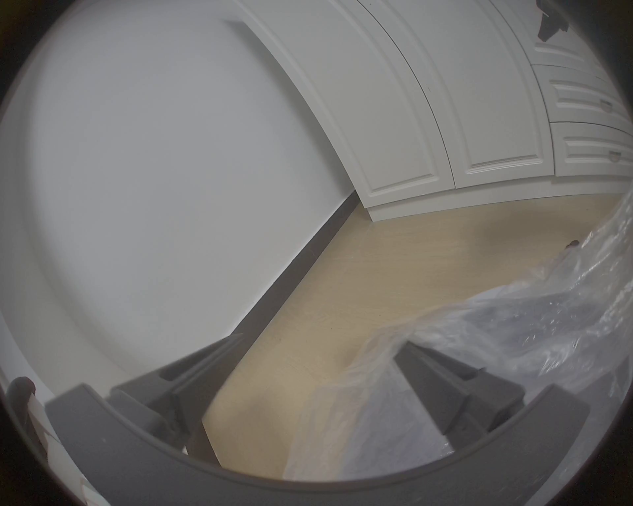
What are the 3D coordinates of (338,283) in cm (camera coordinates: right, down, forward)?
(8.0, 10.8, 59.7)

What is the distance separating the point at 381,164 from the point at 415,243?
1.081ft

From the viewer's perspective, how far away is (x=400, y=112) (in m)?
0.43

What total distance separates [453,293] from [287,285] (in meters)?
0.57

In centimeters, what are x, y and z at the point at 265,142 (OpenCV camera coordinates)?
(-21.9, -48.6, 65.0)

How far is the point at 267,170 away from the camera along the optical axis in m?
0.65

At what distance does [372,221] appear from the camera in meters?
0.82

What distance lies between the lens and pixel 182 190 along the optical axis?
43.1cm

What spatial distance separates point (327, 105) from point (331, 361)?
0.84 m

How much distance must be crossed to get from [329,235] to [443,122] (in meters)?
0.69

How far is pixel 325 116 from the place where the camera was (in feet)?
1.85

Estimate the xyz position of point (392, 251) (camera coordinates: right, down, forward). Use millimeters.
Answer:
(271, -6, 575)

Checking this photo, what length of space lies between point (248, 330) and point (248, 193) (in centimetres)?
49.9

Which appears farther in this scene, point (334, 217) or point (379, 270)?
point (334, 217)

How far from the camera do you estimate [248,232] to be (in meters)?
0.59

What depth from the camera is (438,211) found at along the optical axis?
58.9 cm

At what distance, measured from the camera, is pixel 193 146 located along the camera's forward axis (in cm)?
44.6

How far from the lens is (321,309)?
538 mm

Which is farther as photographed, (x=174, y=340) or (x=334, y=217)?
(x=334, y=217)

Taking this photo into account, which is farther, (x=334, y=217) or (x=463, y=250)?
(x=334, y=217)

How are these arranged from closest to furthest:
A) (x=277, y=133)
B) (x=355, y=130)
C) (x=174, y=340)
(x=174, y=340) < (x=355, y=130) < (x=277, y=133)

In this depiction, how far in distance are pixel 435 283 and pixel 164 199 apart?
2.616ft

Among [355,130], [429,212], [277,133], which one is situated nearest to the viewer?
[355,130]
